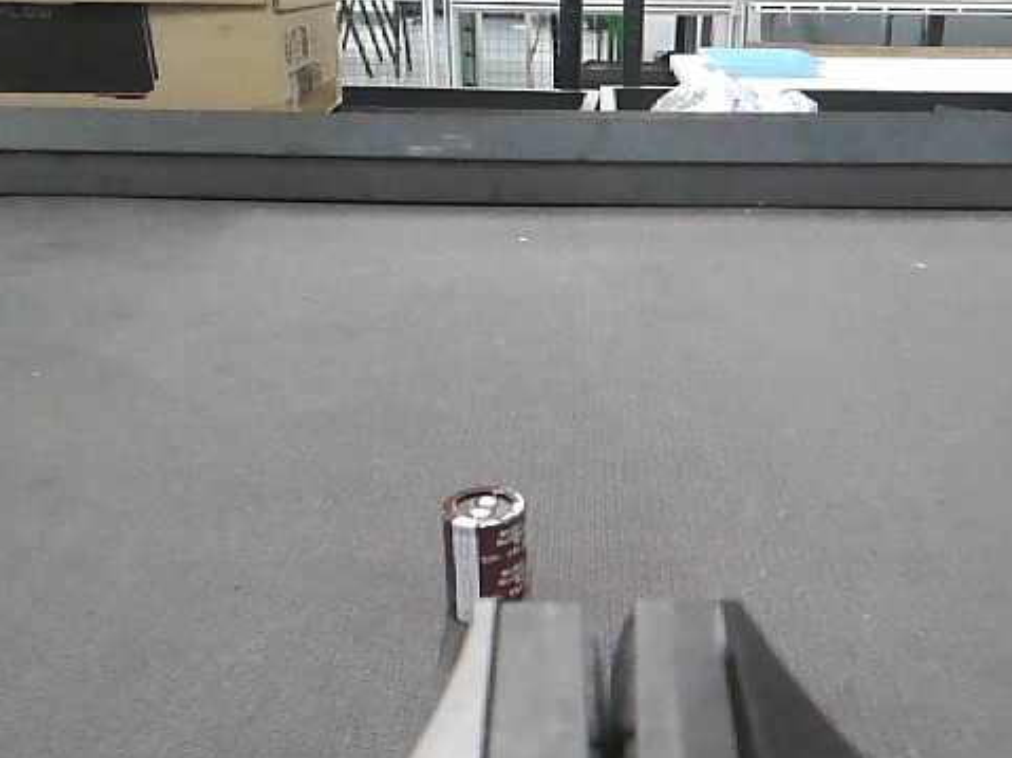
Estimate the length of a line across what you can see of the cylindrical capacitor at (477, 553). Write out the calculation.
Physical size ~ 2.7 cm
Opposite edges: (446, 555), (524, 552)
Size in the image = sqrt((524 - 446)**2 + (555 - 552)**2) = 78 px
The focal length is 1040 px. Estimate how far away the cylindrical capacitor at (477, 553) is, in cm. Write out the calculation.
Depth = focal length * physical size / size in the image = 1040 * 2.7 / 78 = 36.0 cm
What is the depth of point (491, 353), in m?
0.618
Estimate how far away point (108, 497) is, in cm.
46.0
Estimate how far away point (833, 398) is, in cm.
55.5
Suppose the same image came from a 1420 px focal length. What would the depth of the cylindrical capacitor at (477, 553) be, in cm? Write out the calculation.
Depth = focal length * physical size / size in the image = 1420 * 2.7 / 78 = 49.2 cm
